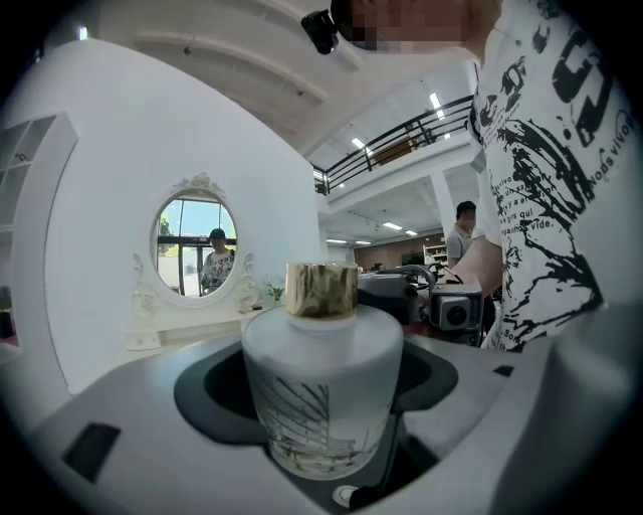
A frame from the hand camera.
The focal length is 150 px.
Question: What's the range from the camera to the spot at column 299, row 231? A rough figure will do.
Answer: about 117cm

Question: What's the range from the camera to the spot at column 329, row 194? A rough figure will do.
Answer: about 370cm

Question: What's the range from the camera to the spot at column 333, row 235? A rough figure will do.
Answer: about 544cm

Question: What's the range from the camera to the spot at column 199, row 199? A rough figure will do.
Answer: about 70cm

